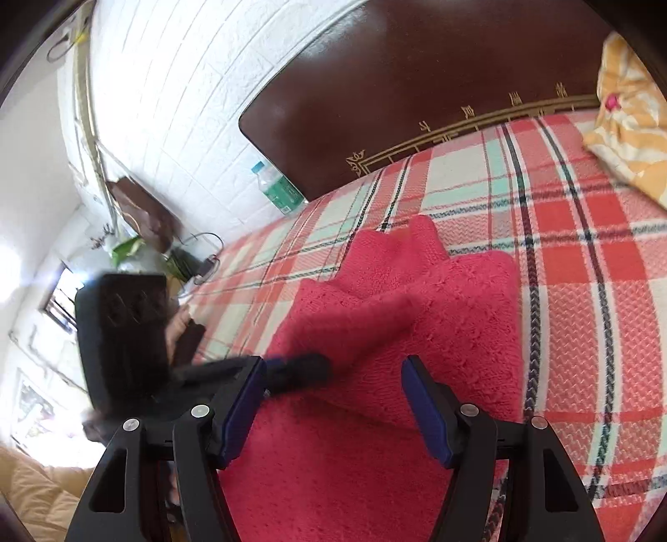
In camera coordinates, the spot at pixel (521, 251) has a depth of 13.7 cm.
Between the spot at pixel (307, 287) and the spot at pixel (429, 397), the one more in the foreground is the spot at pixel (429, 397).
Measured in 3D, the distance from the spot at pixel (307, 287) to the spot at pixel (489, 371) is 16.5 cm.
